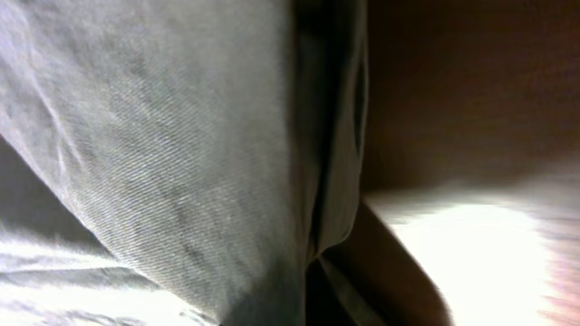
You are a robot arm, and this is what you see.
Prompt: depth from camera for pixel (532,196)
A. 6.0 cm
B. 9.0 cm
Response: A. 6.0 cm

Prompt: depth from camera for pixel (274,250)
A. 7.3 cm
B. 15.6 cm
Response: A. 7.3 cm

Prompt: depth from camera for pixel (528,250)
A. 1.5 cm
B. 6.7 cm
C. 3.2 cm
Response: B. 6.7 cm

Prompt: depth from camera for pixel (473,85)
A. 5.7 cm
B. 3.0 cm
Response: A. 5.7 cm

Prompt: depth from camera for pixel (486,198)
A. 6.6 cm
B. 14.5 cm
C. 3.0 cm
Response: A. 6.6 cm

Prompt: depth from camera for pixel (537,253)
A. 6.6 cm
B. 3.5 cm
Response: A. 6.6 cm

